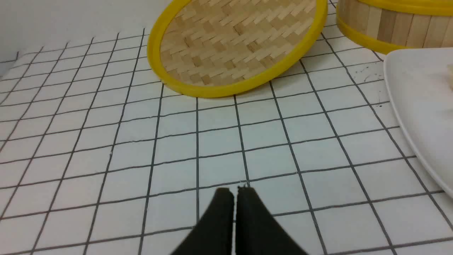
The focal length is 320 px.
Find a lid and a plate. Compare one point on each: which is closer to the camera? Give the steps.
Lid: pixel (237, 45), depth ≈ 43.1 cm
Plate: pixel (418, 117), depth ≈ 32.3 cm
Comparison: 32.3 < 43.1
Answer: plate
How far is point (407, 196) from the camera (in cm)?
26.4
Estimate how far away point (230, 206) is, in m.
0.100
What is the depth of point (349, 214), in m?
0.257
